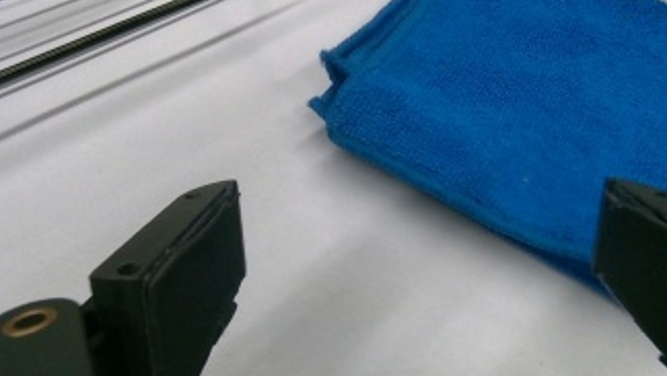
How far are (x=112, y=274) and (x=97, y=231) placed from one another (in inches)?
4.03

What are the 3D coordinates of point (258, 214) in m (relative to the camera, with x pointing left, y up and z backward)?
(0.026, -0.009, -0.159)

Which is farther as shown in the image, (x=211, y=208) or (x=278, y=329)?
(x=278, y=329)

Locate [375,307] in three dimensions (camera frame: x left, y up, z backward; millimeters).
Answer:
(-14, -38, -144)

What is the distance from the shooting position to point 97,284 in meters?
0.07

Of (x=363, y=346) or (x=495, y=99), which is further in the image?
(x=495, y=99)

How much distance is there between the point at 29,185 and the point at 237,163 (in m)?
0.07

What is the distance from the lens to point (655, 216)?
7.8cm

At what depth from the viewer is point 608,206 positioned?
91mm

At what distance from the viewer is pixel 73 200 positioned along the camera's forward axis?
162 mm

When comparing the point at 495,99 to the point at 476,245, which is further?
the point at 495,99

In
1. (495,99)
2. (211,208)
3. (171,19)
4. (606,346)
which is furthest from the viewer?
(171,19)

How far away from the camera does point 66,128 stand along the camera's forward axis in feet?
0.58

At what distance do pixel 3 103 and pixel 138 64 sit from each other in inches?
1.99

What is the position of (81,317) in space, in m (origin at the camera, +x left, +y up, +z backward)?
(0.035, -0.018, -0.066)

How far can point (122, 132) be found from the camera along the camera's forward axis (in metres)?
0.18

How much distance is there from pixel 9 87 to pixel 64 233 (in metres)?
0.07

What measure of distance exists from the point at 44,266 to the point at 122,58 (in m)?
0.09

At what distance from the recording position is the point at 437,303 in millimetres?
145

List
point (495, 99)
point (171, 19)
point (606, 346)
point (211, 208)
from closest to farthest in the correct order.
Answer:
1. point (211, 208)
2. point (606, 346)
3. point (495, 99)
4. point (171, 19)

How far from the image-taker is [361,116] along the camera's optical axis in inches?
6.65

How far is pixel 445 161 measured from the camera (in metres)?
0.16

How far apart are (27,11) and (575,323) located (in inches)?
10.04
